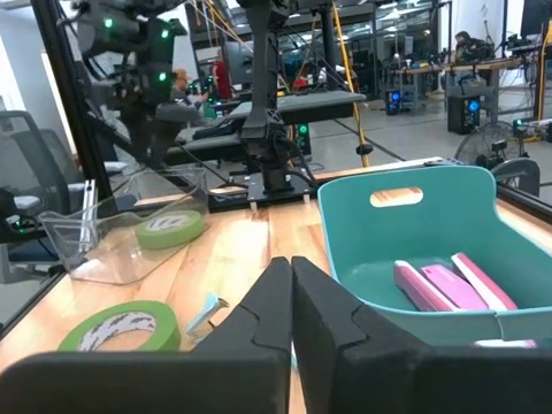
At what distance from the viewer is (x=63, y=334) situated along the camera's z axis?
16.88 inches

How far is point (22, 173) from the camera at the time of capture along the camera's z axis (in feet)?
6.11

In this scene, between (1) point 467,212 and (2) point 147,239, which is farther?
(2) point 147,239

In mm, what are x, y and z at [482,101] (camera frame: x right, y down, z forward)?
(2576, -1314, 4768)

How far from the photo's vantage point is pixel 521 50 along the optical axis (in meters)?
3.95

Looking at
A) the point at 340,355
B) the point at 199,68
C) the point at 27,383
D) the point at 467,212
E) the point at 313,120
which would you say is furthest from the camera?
the point at 199,68

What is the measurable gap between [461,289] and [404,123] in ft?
17.86

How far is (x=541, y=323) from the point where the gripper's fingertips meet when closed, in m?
0.16

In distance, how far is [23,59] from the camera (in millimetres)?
4325

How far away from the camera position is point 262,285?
0.274 feet

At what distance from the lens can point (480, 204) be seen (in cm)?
41.5

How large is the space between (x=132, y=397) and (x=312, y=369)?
52 millimetres

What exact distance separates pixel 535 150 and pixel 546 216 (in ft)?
13.33

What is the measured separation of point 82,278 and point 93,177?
25.7 centimetres

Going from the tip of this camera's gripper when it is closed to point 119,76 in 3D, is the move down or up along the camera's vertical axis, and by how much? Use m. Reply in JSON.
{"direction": "up", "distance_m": 0.200}

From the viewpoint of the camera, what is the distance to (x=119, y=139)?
0.72m

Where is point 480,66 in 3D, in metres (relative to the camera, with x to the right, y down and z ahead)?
(2.333, -1.612, 4.365)

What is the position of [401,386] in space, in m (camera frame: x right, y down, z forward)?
(0.015, 0.021, 0.043)

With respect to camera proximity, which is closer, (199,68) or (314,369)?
(314,369)

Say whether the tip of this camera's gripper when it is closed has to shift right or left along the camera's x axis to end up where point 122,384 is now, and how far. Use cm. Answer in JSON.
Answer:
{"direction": "left", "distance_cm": 1.9}

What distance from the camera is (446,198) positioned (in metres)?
0.44

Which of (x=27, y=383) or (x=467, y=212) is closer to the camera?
(x=27, y=383)

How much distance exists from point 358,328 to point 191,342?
1.169 ft

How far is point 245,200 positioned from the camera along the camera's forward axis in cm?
77.0

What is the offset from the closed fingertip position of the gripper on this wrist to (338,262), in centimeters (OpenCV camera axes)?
(7.1, 4.9, 34.8)

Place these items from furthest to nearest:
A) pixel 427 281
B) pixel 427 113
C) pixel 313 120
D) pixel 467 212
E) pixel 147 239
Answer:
pixel 427 113
pixel 313 120
pixel 147 239
pixel 467 212
pixel 427 281

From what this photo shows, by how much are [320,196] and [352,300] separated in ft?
1.12
